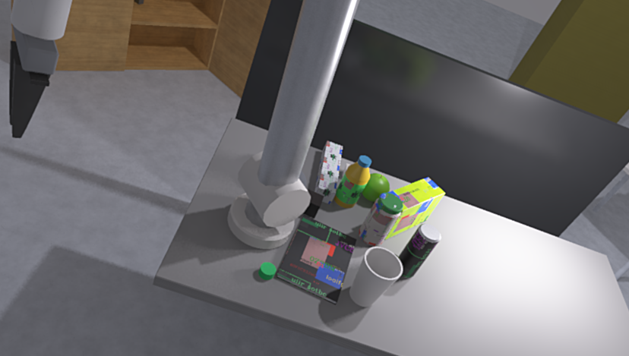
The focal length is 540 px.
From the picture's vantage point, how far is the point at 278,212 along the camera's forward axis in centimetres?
107.6

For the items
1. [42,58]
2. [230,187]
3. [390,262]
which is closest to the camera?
[42,58]

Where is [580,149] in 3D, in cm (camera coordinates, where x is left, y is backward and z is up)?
(-80.5, -162.1, 8.7)

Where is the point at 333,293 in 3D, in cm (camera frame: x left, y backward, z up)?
(-4.0, -110.0, -23.7)

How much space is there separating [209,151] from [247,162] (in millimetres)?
1194

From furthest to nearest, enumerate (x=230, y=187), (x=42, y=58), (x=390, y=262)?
(x=230, y=187) > (x=390, y=262) > (x=42, y=58)

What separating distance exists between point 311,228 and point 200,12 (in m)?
1.728

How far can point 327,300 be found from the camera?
42.99 inches

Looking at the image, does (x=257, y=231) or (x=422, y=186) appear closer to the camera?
(x=257, y=231)

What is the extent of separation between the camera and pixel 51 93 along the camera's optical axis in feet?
7.160

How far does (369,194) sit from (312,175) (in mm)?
154

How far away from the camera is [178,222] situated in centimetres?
191.2

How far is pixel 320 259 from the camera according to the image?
3.795 ft

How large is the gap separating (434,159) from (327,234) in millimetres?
636

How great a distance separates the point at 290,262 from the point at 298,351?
68.2cm

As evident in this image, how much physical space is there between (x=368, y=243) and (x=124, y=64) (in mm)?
1685

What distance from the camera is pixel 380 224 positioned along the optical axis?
3.943 ft

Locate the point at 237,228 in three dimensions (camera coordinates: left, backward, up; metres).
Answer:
(0.161, -1.118, -0.105)

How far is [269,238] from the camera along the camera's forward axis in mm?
1117

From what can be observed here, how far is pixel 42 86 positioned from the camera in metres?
0.658

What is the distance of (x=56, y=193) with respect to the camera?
182.6 centimetres
